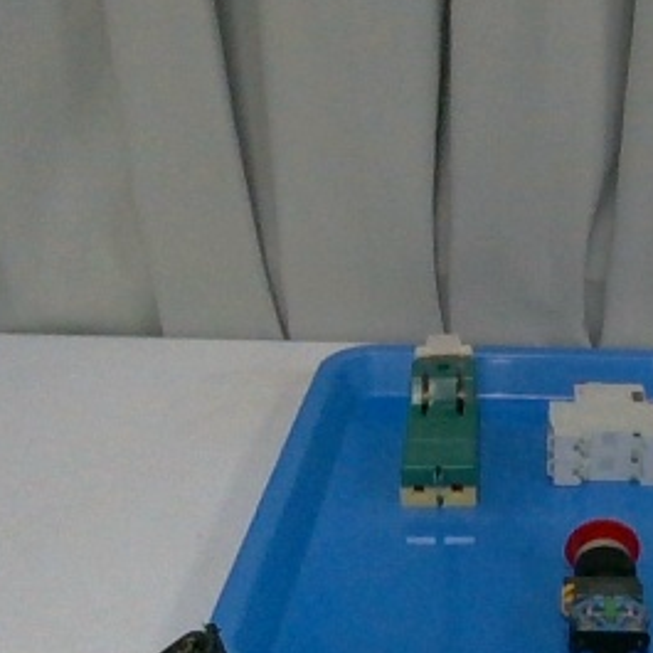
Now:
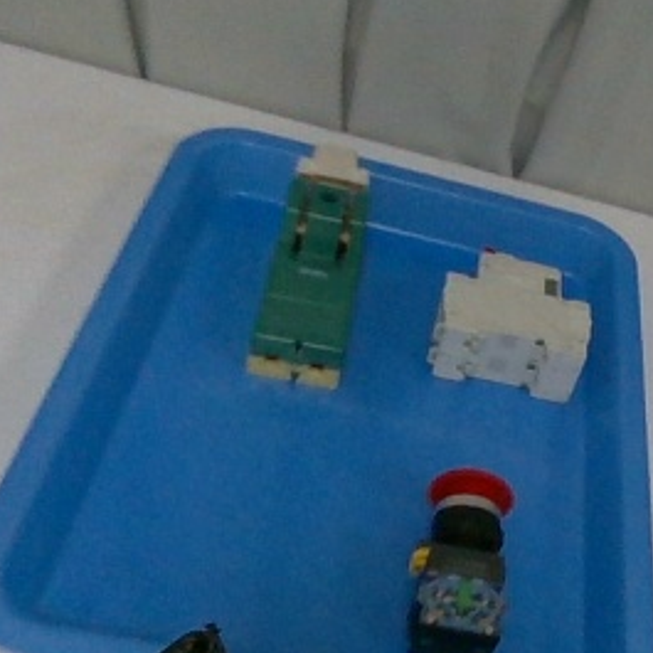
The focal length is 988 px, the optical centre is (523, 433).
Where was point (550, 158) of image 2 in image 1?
[619, 321]
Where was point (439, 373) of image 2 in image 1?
[559, 482]
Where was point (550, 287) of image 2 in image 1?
[637, 396]
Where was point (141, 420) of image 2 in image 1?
[325, 551]
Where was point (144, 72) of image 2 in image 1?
[286, 333]
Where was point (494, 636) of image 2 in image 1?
[643, 635]
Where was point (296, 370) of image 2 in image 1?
[441, 495]
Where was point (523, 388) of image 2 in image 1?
[633, 480]
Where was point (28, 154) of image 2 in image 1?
[210, 401]
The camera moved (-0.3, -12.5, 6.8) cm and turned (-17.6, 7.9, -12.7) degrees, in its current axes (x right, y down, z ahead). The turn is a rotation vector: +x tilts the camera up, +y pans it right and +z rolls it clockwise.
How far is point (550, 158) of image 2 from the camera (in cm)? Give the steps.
In image 1: (619, 321)
Lens distortion: small
With the camera's turn undone = (619, 321) rotated by (17.6, -7.9, 12.7) degrees = (544, 7)
Disparity in y = 7 - 158 = -151 px
Pixels from centre = 7 - 433 = -426 px
Depth = (focal length * move down - pixels from centre * move ahead) / disparity = (988 * (-12.5) - (-426) * 6.8) / (-151) = (-12350 - (-2896.8)) / (-151) = -9453.2 / (-151) = 62.6 cm
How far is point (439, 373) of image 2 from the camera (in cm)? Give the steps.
In image 1: (559, 482)
Lens distortion: small
With the camera's turn undone = (559, 482) rotated by (17.6, -7.9, 12.7) degrees = (444, 166)
Disparity in y = 166 - 373 = -207 px
Pixels from centre = 166 - 433 = -267 px
Depth = (focal length * move down - pixels from centre * move ahead) / disparity = (988 * (-12.5) - (-267) * 6.8) / (-207) = (-12350 - (-1815.6)) / (-207) = -10534.4 / (-207) = 50.9 cm
